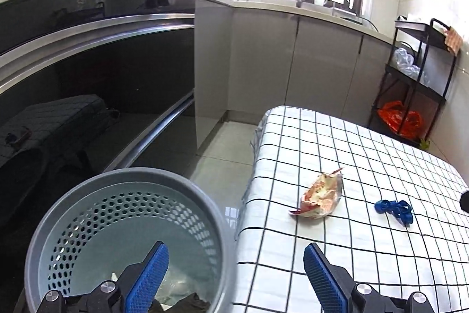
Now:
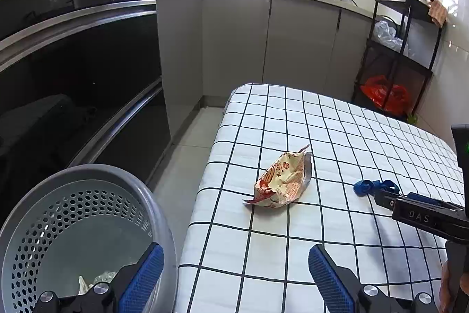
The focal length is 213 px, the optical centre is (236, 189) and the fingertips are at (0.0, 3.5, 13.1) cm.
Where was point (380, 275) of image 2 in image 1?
[395, 278]
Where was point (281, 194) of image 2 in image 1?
[320, 207]
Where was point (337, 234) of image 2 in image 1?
[362, 242]
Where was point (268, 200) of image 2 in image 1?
[312, 211]
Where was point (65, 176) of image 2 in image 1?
[114, 177]
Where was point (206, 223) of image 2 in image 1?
[259, 228]
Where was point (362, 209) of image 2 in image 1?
[381, 223]
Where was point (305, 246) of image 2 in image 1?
[338, 251]
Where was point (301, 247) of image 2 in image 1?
[335, 251]
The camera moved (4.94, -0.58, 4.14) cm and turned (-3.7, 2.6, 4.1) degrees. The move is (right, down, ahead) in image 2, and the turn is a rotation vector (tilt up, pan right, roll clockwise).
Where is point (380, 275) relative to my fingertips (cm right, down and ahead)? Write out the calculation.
In image 1: (395, 278)
Lens distortion: too large to triangulate
Estimated depth ≈ 17.5 cm
Right of the camera ≈ 15.2 cm
Down from the camera ≈ 9.1 cm
From the fingertips = (right, down, depth) − fingertips = (15.2, 9.1, 17.5) − (0.0, 3.5, 13.1) = (15.2, 5.6, 4.4) cm
Between the fingers? no
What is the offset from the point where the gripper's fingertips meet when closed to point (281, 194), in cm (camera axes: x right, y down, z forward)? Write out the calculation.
In image 1: (320, 207)
Lens distortion: too large to triangulate
Estimated depth ≈ 22.2 cm
Right of the camera = (x − centre x) × depth / focal length = (281 − 236) × 22.2 / 213 = 4.7 cm
Down from the camera = (y − centre y) × depth / focal length = (194 − 189) × 22.2 / 213 = 0.5 cm
From the fingertips = (right, down, depth) − fingertips = (4.7, 0.5, 22.2) − (0.0, 3.5, 13.1) = (4.7, -3.0, 9.1) cm
Between the fingers? no
